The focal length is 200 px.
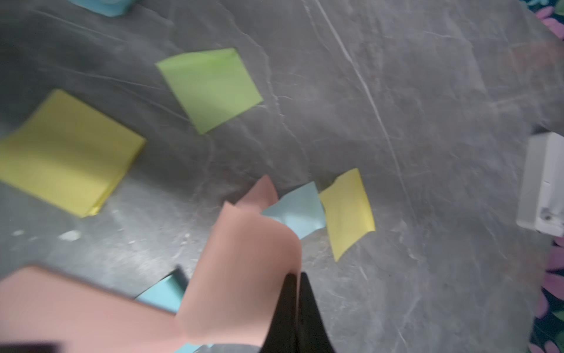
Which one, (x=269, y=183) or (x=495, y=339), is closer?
(x=269, y=183)

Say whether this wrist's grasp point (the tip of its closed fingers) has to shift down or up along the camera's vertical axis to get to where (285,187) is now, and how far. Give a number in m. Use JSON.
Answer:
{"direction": "up", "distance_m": 0.035}

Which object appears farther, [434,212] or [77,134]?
[434,212]

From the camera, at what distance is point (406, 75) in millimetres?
265

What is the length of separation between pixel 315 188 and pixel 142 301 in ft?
0.662

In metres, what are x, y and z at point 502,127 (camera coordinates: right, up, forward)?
(0.330, 0.065, 0.308)

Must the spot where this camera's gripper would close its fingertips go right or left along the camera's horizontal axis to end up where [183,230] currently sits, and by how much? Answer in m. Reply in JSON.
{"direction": "left", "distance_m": 0.109}

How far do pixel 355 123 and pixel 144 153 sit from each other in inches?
9.14

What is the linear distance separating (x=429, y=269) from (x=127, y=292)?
1.160 feet

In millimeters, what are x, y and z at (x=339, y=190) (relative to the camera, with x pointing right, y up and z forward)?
(58, -20, 233)

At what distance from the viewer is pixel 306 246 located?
22.9cm

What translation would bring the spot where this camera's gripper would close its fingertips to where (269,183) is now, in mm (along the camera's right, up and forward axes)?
(-24, 39, 123)

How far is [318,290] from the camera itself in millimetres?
232

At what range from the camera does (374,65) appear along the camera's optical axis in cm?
25.3

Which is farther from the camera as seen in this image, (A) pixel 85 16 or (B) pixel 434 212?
(B) pixel 434 212

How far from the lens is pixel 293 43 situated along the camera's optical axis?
8.97 inches

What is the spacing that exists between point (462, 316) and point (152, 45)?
0.502 meters

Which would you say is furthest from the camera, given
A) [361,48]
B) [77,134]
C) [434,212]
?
[434,212]

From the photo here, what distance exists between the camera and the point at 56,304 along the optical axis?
6.67 inches

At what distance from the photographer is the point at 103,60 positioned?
0.184m

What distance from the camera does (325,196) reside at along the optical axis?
0.230 m

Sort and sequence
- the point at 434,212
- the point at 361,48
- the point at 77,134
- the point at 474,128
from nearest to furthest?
1. the point at 77,134
2. the point at 361,48
3. the point at 434,212
4. the point at 474,128

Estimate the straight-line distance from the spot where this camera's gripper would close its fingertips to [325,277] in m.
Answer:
0.159

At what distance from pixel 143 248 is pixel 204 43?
201 millimetres

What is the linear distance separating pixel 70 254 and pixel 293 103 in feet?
0.821

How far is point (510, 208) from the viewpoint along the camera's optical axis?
12.19 inches

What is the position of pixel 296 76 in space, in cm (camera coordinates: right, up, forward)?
(0.7, 10.3, 22.8)
